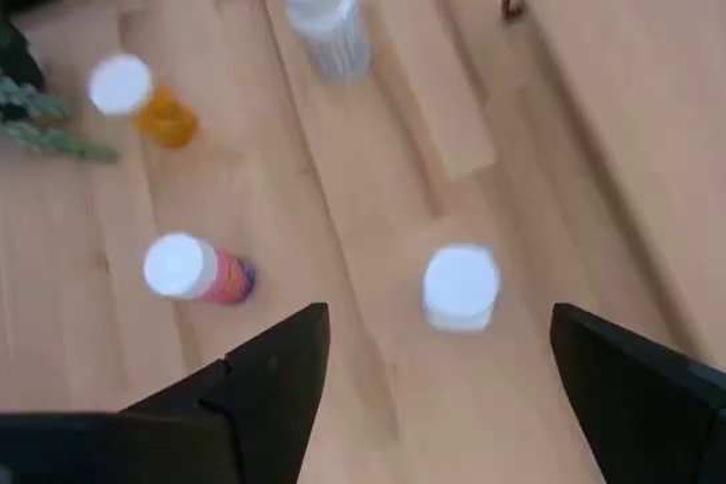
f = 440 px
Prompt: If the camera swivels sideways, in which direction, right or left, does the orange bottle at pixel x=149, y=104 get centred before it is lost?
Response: left

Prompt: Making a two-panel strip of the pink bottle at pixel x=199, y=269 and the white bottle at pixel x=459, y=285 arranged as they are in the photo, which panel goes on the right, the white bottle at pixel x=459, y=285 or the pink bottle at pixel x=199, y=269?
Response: the white bottle

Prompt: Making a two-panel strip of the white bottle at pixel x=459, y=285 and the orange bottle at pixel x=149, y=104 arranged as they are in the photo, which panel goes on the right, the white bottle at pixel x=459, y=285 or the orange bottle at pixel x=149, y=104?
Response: the white bottle

